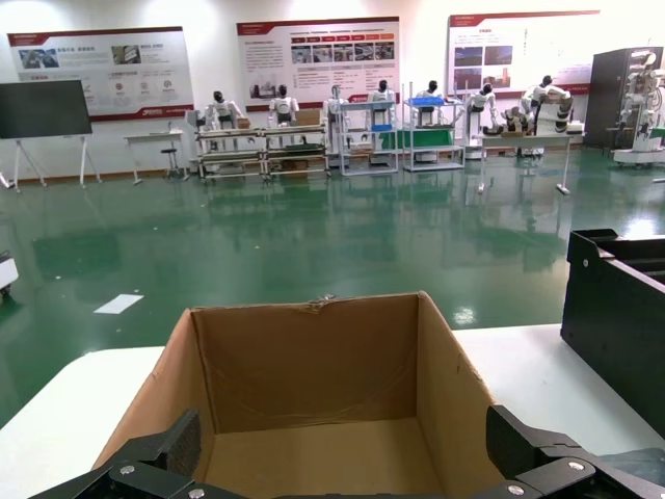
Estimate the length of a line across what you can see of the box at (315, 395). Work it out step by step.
Real size ≈ 24.8 cm
Endpoints: (135, 397), (489, 395)
Size in pixels = √((489 − 135)² + (397 − 395)²) = 354 px
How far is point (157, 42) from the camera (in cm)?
699.9
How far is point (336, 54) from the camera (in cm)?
724.1
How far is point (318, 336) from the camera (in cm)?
42.0
